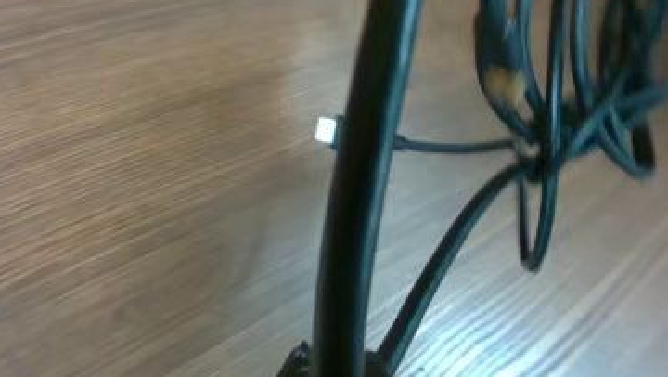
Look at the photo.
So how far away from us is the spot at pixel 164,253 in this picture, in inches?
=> 13.2 in
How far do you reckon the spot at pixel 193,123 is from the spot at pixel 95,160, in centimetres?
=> 6.1 cm
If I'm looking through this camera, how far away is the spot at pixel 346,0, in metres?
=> 0.434 m
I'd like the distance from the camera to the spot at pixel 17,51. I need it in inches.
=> 11.9 in
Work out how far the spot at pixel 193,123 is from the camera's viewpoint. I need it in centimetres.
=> 35.5 cm
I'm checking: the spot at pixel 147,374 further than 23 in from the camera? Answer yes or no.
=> no
